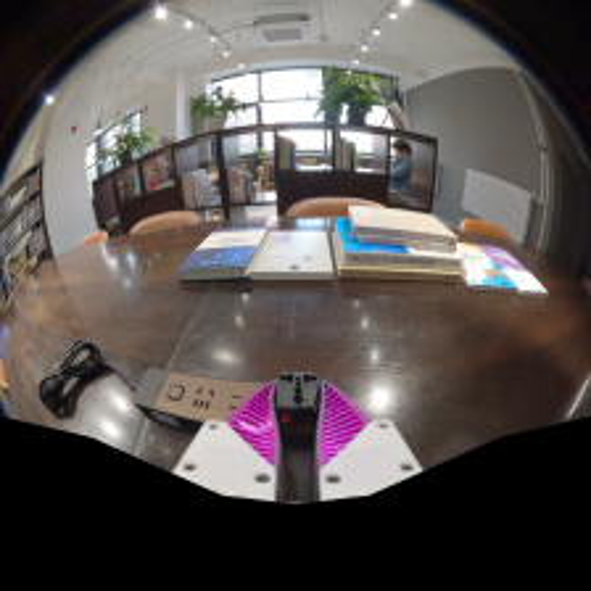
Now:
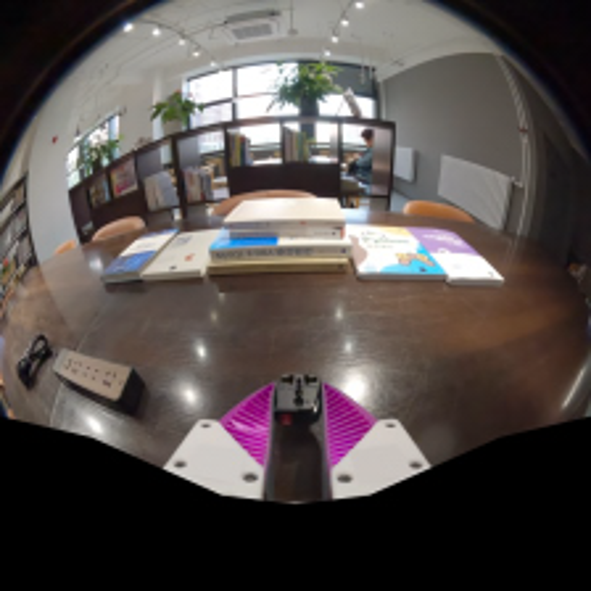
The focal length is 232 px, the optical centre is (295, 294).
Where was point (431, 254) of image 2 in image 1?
[502, 270]
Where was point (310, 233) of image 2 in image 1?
[430, 246]
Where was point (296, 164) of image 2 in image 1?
[345, 173]
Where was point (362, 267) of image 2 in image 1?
[469, 280]
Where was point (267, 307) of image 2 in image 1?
[419, 312]
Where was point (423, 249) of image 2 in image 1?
[496, 265]
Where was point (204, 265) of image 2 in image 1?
[333, 267]
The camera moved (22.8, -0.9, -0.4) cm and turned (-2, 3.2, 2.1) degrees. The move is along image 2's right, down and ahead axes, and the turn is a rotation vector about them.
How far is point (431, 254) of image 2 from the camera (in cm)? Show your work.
Same point in image 1: (502, 270)
Lens distortion: too large to triangulate
Estimated depth: about 46.9 cm
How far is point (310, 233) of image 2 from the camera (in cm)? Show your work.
Same point in image 1: (430, 246)
Lens distortion: too large to triangulate
Estimated depth: about 43.4 cm
